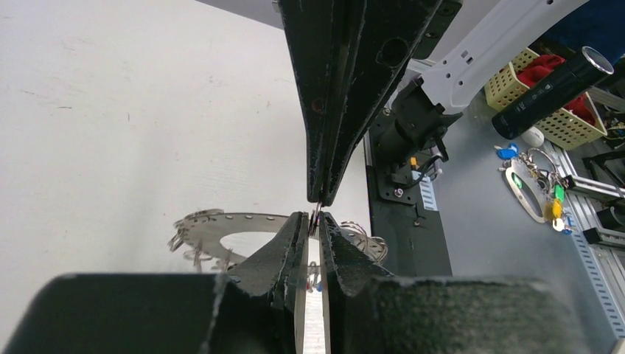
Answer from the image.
- What's the minimum gripper opening that fits around the black cylinder at (587,68) in mm? Number only.
= 64
